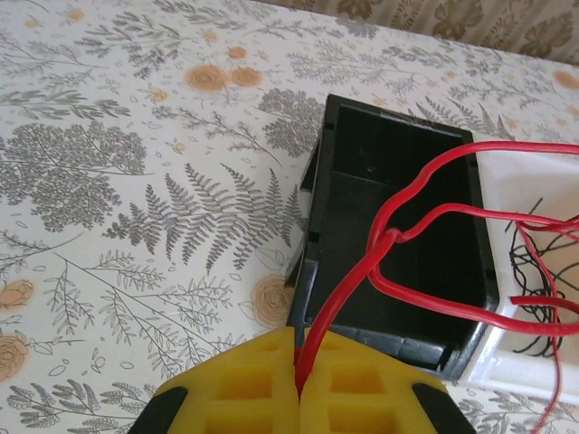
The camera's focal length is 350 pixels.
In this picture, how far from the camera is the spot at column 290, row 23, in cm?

43.2 cm.

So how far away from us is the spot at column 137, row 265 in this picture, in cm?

25.4 cm.

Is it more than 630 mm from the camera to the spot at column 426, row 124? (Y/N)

N.

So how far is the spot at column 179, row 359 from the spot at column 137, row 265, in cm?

7.4 cm.

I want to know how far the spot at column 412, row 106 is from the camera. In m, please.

0.402 m.

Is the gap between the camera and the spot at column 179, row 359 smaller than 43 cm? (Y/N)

Y.

